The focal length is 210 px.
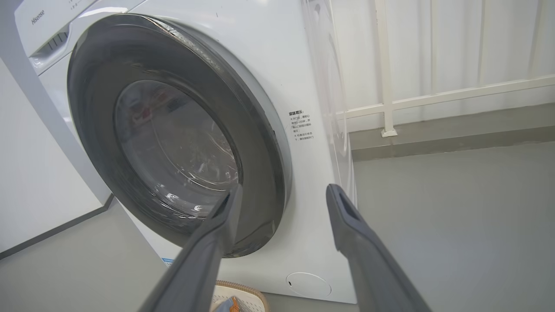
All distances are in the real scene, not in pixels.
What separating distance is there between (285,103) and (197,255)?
0.260 m

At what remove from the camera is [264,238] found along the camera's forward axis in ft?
1.227

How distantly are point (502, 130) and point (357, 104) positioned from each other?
0.589 metres

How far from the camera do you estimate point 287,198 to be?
13.14 inches

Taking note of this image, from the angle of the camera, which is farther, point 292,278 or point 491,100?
point 491,100

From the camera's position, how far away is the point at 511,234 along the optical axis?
52.4 centimetres

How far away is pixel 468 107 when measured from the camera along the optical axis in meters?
1.001

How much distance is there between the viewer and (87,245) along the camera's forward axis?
1.085 metres

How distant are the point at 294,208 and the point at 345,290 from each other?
234 millimetres

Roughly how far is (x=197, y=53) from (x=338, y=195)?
248 mm

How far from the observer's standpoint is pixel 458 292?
17.63 inches

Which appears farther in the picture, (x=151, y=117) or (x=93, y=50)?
(x=151, y=117)

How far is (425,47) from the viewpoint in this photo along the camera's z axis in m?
0.887

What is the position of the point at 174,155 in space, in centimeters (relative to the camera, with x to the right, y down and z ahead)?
(-23.8, 0.2, 49.0)

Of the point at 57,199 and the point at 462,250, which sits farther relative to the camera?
the point at 57,199

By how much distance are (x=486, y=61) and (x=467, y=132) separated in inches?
11.68

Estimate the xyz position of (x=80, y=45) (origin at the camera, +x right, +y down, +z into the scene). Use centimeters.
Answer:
(-30.5, -16.9, 31.5)

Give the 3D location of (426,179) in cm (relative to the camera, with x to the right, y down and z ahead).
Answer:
(57.6, 9.8, 81.2)

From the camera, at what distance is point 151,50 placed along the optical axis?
0.924ft

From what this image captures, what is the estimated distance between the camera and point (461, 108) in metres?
1.011

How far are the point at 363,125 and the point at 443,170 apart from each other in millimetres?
423

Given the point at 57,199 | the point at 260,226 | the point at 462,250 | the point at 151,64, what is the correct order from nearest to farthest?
the point at 151,64
the point at 260,226
the point at 462,250
the point at 57,199

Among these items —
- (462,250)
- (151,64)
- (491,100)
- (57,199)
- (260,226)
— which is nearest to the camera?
(151,64)
